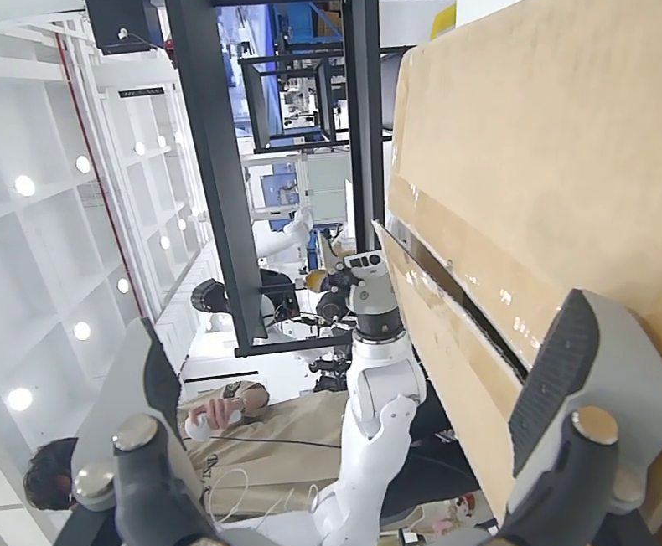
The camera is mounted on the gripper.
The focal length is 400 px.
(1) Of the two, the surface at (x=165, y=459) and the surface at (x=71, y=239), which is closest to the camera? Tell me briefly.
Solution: The surface at (x=165, y=459) is nearer.
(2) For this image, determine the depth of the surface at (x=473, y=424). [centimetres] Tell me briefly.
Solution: Somewhere near 20.4 centimeters.
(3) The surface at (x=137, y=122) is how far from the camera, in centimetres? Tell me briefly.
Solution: The depth is 531.7 centimeters.
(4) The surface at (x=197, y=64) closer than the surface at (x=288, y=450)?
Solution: Yes.
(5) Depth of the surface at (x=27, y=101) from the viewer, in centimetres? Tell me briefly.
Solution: Estimated at 420.5 centimeters.
